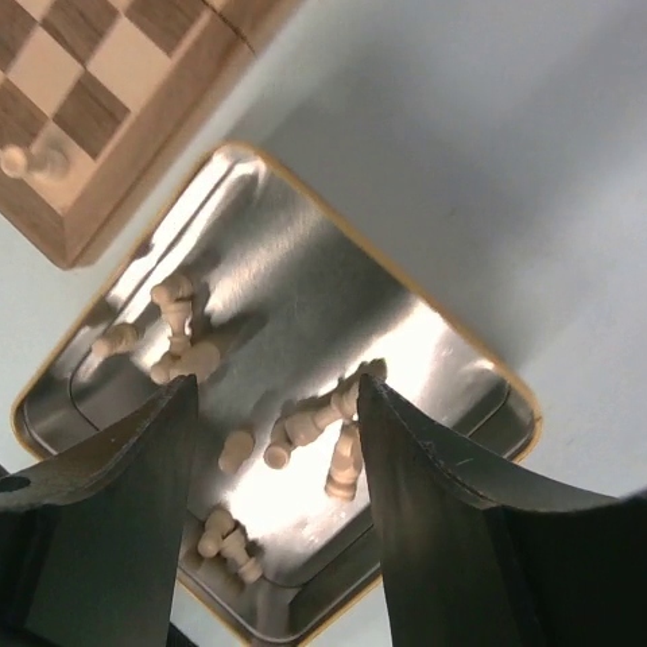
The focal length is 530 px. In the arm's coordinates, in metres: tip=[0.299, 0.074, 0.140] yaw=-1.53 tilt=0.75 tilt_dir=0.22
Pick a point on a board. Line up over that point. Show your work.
Board: at (100, 84)
Where the gripper would land: (319, 322)
Gap right in the picture ≈ -0.100 m
Gap up in the picture ≈ 0.115 m
Picture right, in the arm's axes = (cos(yaw), sin(yaw)) = (cos(-1.53), sin(-1.53)) = (0.041, -0.999)
Picture up, in the arm's axes = (-sin(yaw), cos(yaw)) = (0.999, 0.041)
Move = gap right × picture right + gap up × picture up = -0.100 × (0.041, -0.999) + 0.115 × (0.999, 0.041) = (0.111, 0.105) m
New position = tip + move = (0.299, 0.074) + (0.111, 0.105) = (0.410, 0.179) m
Length of the move = √(0.111² + 0.105²) = 0.153 m
Already lined up (within 0.02 m)? 0.153 ≥ 0.02, so no
